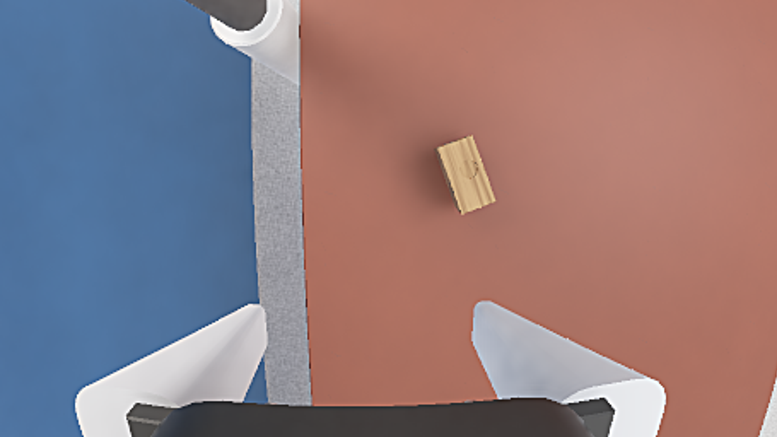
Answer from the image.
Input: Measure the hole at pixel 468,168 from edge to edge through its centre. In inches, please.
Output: 0.7
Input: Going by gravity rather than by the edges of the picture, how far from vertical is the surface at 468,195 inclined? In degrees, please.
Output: 90
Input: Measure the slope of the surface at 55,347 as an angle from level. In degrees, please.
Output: 90
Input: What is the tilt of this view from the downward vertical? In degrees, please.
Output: 8
